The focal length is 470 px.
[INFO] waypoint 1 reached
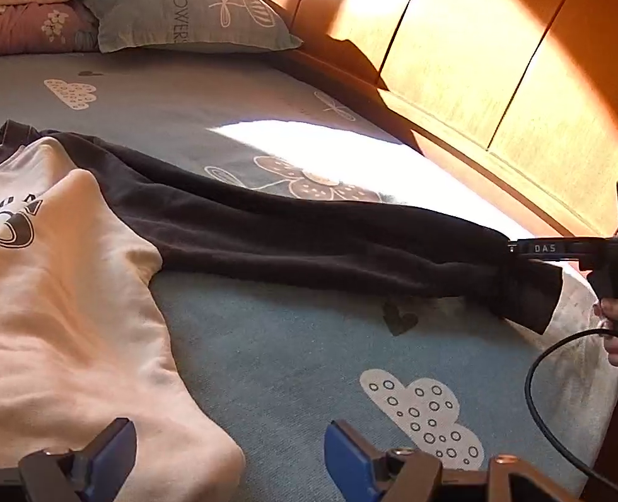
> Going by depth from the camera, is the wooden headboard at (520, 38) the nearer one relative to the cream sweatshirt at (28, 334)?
Nope
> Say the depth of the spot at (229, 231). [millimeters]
398 mm
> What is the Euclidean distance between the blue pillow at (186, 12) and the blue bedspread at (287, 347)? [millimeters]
714 mm
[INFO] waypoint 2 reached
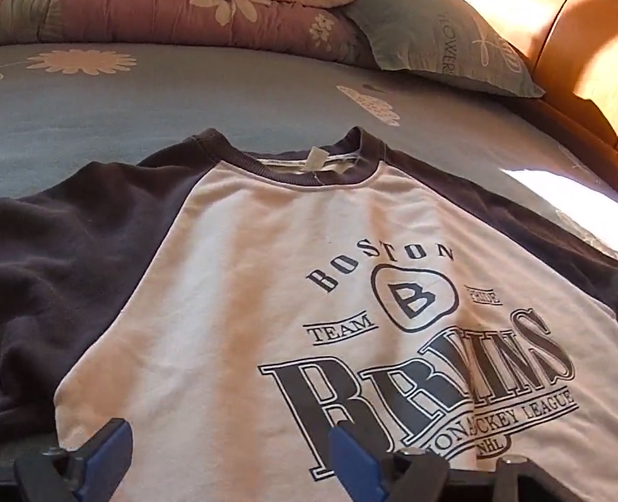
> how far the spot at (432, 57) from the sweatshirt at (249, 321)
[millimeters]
728 mm
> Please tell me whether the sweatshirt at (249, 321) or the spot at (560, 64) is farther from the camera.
The spot at (560, 64)
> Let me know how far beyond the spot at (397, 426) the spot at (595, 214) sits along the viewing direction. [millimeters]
399 mm
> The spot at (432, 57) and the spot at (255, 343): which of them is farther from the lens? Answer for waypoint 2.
The spot at (432, 57)
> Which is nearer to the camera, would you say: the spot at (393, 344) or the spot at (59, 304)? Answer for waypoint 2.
The spot at (59, 304)
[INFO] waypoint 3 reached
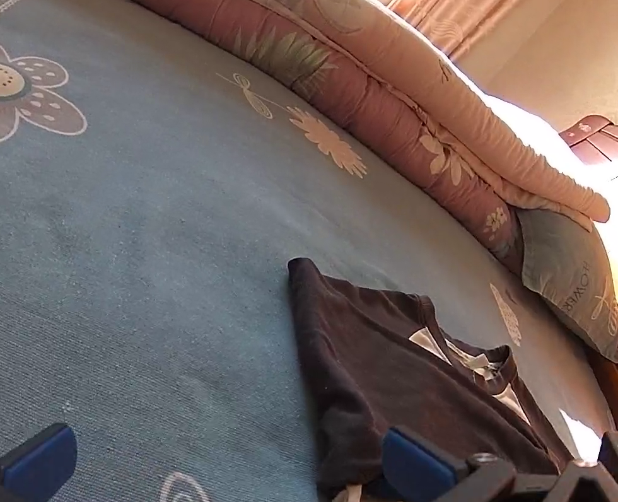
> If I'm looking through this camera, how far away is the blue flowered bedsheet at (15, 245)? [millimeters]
211 mm
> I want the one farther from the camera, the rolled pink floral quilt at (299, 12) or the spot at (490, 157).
The spot at (490, 157)
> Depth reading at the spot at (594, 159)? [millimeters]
1436 mm
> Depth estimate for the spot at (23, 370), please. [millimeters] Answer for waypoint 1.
169 mm
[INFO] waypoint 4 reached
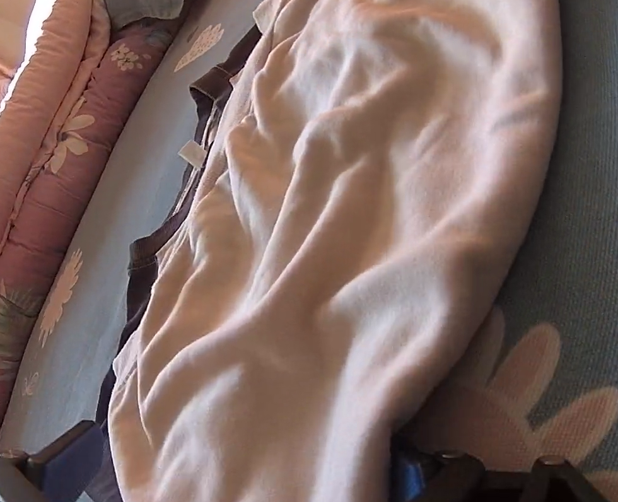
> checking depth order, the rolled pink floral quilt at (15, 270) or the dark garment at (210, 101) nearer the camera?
The dark garment
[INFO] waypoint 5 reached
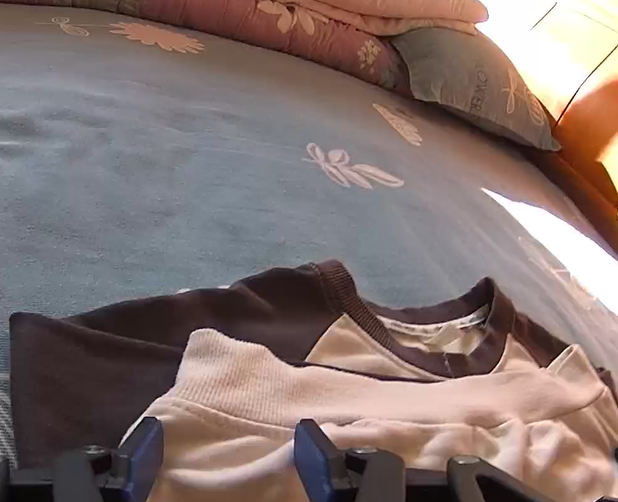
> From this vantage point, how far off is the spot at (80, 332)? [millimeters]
181 mm
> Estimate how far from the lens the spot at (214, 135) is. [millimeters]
426 mm
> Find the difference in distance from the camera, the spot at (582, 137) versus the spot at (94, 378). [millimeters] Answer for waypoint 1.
447 mm
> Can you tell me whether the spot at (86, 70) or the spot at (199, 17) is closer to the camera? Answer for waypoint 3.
The spot at (86, 70)
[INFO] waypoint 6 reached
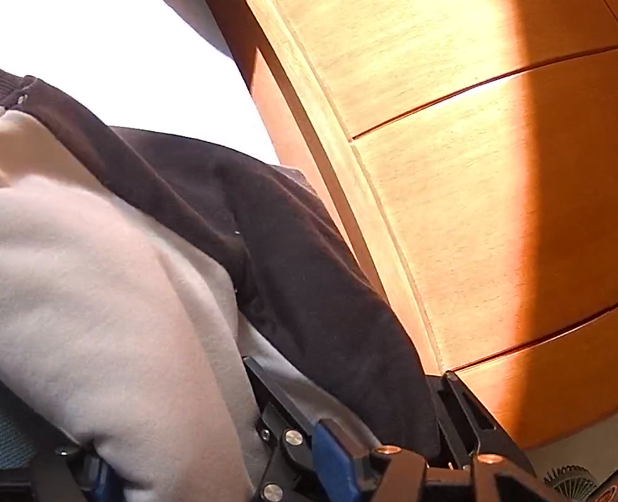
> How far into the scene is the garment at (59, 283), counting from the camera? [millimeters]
108 mm
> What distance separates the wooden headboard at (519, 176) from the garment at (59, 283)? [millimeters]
448 mm
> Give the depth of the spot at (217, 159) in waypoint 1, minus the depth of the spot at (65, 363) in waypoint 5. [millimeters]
361 mm
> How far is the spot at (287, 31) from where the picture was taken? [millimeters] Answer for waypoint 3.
728 mm
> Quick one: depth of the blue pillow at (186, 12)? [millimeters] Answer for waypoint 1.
775 mm
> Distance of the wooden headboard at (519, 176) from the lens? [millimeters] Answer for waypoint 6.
446 mm
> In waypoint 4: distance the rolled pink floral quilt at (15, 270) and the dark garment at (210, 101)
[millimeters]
511 mm
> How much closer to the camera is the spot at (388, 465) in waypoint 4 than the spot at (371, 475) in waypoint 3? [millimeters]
125 mm
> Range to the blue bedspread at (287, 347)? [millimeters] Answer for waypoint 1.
321 mm
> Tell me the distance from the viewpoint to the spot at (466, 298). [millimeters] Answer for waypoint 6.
459 mm
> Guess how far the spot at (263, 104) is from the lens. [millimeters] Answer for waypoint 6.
503 mm
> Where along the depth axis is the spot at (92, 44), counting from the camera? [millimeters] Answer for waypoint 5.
515 mm
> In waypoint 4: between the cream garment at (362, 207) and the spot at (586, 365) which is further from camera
The cream garment at (362, 207)
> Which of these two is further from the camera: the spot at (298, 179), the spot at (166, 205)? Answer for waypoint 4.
The spot at (166, 205)
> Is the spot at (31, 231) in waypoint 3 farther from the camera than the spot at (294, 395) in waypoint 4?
Yep
